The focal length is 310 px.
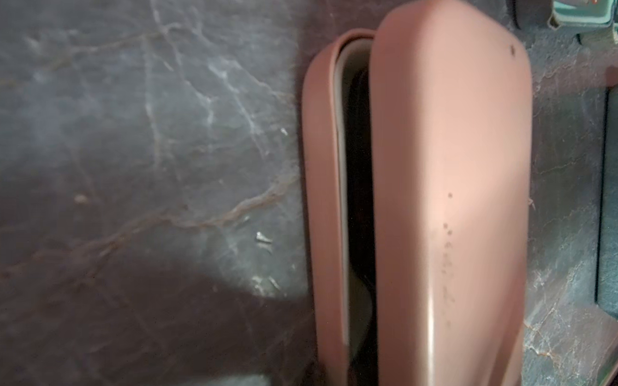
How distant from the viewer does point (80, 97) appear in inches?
2.62

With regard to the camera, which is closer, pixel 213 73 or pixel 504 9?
pixel 213 73

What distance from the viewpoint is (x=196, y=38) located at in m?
0.075

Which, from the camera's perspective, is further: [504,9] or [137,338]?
[504,9]

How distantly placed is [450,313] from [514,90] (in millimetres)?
59

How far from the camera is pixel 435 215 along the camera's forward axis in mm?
61

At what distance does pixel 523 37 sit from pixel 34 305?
19.8 cm

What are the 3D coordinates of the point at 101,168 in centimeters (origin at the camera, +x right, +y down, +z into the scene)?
(-4.3, -0.5, 6.9)

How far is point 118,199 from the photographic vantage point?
0.232 feet

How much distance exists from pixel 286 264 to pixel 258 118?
0.039 m

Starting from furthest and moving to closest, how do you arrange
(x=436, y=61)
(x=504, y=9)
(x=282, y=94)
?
(x=504, y=9) > (x=282, y=94) > (x=436, y=61)

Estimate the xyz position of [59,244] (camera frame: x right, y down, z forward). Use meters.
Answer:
(-0.049, 0.010, 0.067)

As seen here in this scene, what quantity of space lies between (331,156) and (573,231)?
0.693 feet

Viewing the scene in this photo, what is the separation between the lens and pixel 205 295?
0.081 metres

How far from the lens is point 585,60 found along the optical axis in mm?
182

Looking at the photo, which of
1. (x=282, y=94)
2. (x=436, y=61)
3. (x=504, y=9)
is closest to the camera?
(x=436, y=61)

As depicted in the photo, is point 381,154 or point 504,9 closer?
point 381,154

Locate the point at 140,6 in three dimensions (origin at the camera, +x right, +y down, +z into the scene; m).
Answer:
(-0.035, -0.037, 0.070)

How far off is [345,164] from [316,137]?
10mm

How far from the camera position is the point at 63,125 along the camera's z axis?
0.215ft

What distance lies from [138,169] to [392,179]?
2.17 inches

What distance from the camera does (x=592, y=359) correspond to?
0.776 ft

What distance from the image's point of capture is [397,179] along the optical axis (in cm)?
6.2
